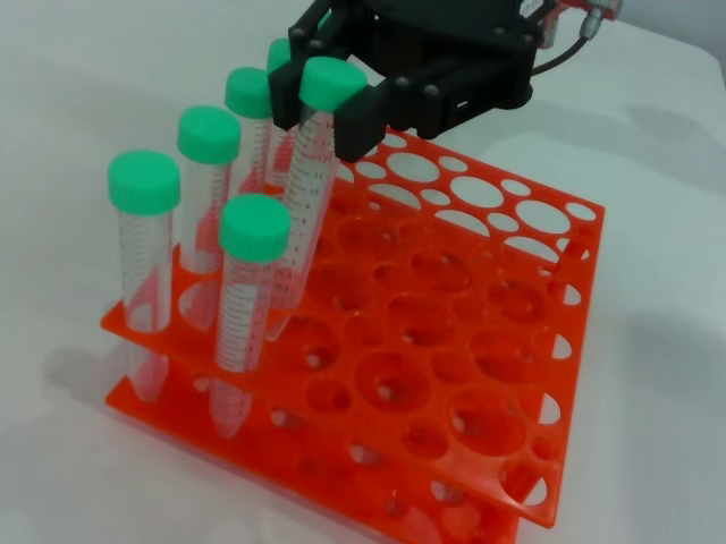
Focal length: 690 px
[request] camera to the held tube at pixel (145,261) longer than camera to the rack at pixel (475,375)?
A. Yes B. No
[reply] B.
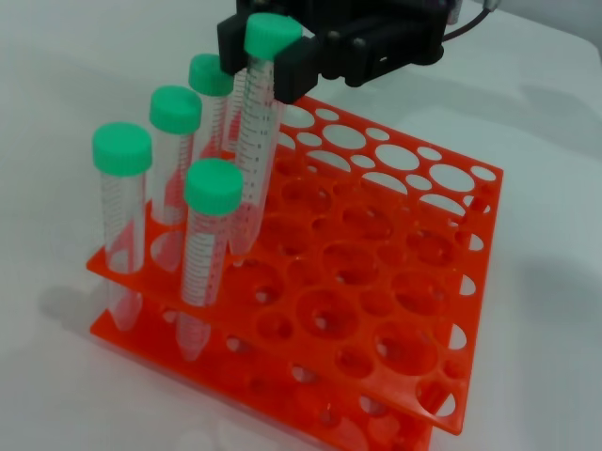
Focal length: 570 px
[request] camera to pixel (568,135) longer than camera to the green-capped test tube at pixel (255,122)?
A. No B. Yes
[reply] B.
